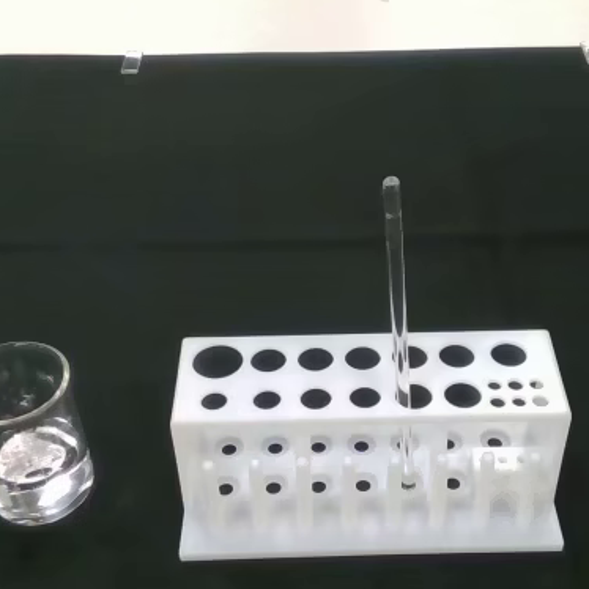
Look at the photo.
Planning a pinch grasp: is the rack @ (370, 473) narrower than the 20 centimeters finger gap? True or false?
true
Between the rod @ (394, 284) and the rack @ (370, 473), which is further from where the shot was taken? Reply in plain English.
As for the rack @ (370, 473) and the rod @ (394, 284), the farther away is the rack.
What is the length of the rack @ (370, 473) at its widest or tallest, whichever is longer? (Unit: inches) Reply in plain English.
The overall length of the rack @ (370, 473) works out to 9 inches.
